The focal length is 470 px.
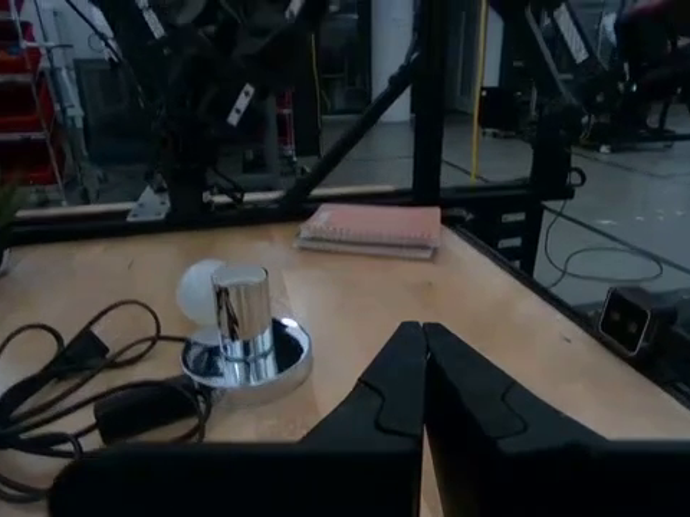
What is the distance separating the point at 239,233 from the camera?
659 mm

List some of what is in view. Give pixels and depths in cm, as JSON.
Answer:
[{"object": "socket disc", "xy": [245, 352], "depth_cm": 34.6}]

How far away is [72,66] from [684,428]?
3.846m

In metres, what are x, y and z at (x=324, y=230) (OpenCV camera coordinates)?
(-0.025, -0.036, 0.598)

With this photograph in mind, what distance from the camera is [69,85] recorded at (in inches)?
124.03

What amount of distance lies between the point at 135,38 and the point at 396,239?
436mm

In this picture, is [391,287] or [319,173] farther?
[319,173]

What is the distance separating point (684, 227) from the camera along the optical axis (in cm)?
285.1

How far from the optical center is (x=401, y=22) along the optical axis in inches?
176.69

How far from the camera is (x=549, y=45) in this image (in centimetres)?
71.5

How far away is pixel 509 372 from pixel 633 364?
10.0 cm

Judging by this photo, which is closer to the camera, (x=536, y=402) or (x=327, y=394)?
(x=536, y=402)

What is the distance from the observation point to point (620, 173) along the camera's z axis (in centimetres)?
418.2

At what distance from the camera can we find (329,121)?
460.8 cm

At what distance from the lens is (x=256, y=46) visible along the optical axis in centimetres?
45.6

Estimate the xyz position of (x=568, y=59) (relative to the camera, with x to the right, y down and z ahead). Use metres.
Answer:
(0.349, -0.311, 0.701)

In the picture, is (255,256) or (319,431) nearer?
(319,431)

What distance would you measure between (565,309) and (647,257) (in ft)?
8.101
